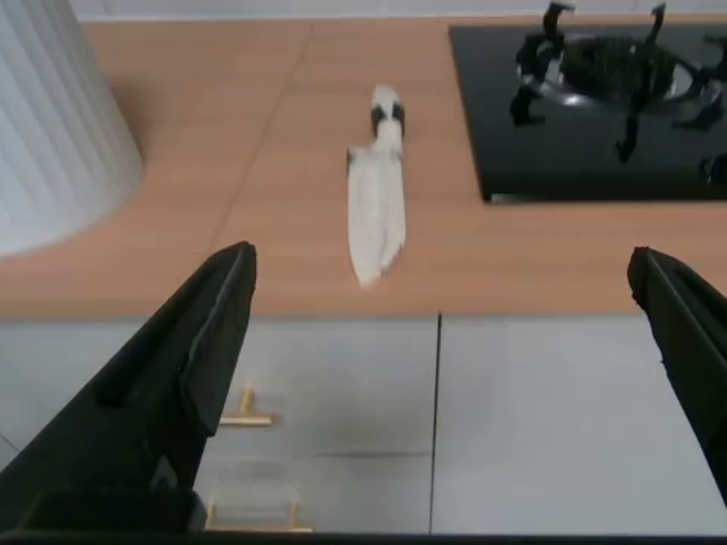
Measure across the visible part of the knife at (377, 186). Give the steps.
Actual size ~ 4.2 cm
Endpoints: (347, 186), (403, 186)
Size in pixels = 403 - 347 = 56 px
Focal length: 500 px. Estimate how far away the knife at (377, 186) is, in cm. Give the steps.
Distance = focal length * actual size / size in pixels = 500 * 4.2 / 56 = 37.5 cm
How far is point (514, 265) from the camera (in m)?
0.339
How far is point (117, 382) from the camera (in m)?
0.077
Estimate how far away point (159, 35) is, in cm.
62.8
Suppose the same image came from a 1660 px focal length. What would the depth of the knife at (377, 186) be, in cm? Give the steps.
Distance = focal length * actual size / size in pixels = 1660 * 4.2 / 56 = 124.5 cm
